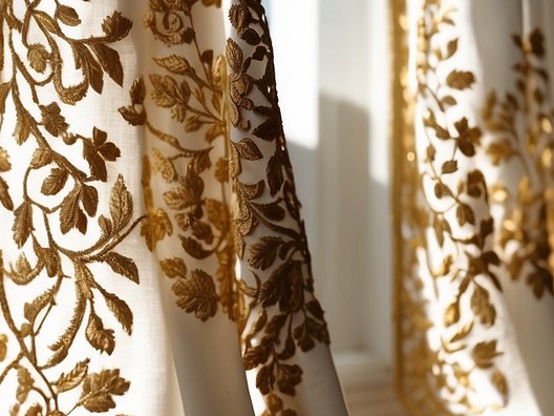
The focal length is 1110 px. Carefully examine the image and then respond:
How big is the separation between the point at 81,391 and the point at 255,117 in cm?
33

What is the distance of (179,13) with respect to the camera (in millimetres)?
1156

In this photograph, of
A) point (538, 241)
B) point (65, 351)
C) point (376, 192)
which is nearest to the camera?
point (65, 351)

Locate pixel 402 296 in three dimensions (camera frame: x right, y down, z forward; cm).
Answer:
(19, 14, 170)

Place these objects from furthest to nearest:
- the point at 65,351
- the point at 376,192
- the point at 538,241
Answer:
the point at 376,192
the point at 538,241
the point at 65,351

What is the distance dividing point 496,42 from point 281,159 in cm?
56

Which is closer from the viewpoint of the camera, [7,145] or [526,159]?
[7,145]

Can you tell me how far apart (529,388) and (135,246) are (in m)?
0.73

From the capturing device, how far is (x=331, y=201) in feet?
6.19

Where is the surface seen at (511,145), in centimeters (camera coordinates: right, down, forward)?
(35, -9, 162)

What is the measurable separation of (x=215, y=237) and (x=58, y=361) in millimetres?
206

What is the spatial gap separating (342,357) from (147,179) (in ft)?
2.66

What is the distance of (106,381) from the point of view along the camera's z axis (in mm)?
1088

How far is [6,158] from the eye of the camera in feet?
3.50

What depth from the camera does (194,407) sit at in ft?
3.59

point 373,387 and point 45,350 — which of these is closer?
point 45,350

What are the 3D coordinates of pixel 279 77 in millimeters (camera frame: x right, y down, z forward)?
(5, -217, 1850)

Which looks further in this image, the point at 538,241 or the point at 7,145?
the point at 538,241

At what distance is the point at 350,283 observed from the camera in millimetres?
1908

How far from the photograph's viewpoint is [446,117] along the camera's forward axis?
1628 mm

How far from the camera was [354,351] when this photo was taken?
1903 millimetres

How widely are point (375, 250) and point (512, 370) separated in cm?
38

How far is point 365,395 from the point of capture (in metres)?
1.82
